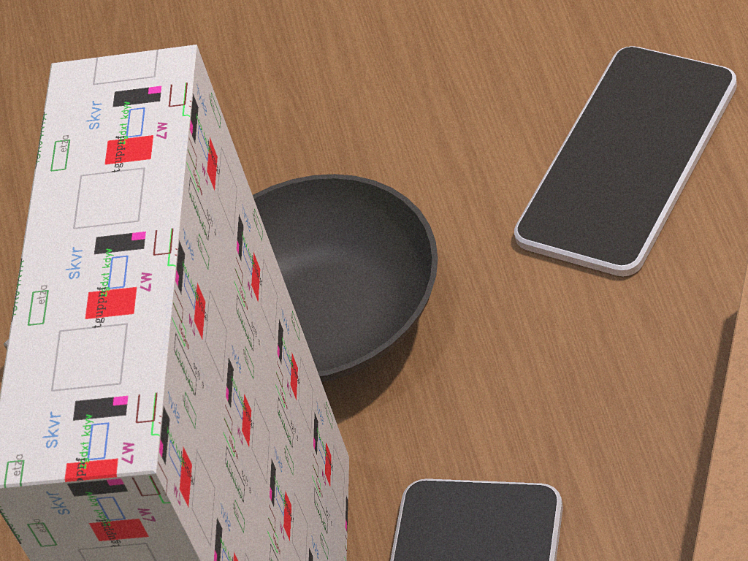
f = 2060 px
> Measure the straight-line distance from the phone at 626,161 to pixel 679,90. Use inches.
2.2 inches
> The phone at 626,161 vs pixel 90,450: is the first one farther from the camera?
Yes
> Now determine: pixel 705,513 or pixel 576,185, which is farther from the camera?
Pixel 576,185
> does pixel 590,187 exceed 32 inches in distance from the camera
Yes
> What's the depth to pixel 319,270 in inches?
42.8 inches
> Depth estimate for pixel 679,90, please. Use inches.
43.7 inches
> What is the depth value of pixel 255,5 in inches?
48.3 inches
